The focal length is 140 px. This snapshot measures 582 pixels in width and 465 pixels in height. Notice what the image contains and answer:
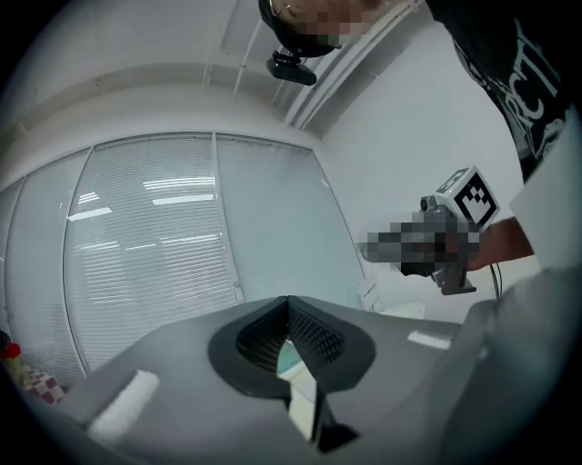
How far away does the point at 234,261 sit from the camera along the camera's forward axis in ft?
2.353

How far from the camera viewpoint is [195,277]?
1.928 feet

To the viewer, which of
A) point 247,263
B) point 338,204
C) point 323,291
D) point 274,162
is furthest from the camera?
point 338,204

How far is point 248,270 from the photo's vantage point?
0.743m

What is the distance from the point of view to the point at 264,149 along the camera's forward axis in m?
1.124

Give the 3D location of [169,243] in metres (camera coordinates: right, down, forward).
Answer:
(-0.621, 0.057, 0.567)

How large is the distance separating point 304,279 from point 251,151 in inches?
43.63

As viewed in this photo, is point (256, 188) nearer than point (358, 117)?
Yes

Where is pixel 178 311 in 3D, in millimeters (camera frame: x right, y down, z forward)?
(-535, 375, 493)

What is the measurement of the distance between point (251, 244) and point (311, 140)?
61.21 inches

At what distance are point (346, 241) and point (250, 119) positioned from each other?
1578 millimetres

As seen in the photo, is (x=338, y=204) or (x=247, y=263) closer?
(x=247, y=263)

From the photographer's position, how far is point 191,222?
65.7cm

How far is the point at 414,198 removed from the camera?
91.4 cm

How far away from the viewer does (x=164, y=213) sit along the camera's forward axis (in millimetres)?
589

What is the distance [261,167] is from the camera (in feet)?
3.398

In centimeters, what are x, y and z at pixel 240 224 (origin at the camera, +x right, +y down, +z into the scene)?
(-30.7, -4.9, 80.7)

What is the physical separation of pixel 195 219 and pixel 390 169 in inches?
62.47

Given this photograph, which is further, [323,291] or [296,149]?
[296,149]

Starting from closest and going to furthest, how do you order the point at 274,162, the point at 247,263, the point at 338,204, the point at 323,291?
the point at 247,263 → the point at 323,291 → the point at 274,162 → the point at 338,204

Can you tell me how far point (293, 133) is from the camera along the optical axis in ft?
4.646

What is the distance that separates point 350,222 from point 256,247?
0.996 meters

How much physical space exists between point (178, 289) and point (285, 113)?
2.217 m
